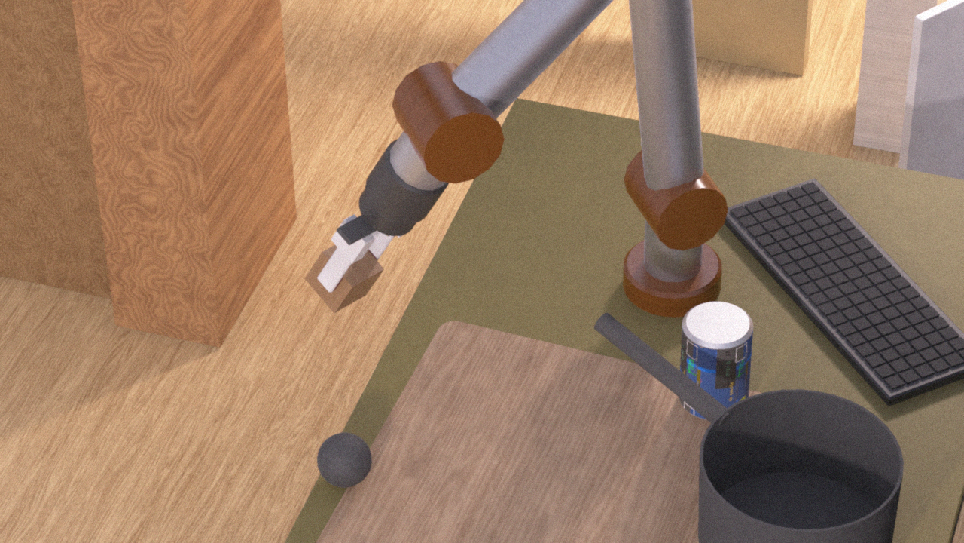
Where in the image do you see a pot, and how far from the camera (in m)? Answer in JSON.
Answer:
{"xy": [783, 461], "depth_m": 2.832}

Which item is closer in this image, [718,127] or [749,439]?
[749,439]

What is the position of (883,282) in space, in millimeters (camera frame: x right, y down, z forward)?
(447, 12, 3052)

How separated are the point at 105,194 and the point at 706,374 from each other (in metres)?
1.346

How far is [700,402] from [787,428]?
10.7cm

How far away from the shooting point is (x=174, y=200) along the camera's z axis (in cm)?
390.3

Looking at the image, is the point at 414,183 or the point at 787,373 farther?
the point at 787,373

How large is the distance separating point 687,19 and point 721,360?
1.161 feet

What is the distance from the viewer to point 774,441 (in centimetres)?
281.3

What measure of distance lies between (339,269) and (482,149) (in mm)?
249

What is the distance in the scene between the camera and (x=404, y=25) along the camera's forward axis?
184.78 inches

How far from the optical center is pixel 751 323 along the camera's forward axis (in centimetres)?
286.2

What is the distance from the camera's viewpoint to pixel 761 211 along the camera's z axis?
10.322 ft

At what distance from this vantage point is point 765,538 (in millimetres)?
2641

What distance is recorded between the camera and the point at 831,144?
14.517 feet

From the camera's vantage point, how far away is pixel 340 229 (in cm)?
276.2

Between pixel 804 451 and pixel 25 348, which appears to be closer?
pixel 804 451

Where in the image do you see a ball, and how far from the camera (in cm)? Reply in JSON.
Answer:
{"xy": [344, 460], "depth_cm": 280.1}

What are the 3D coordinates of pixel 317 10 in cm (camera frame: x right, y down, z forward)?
(-28.4, -44.9, 472.9)
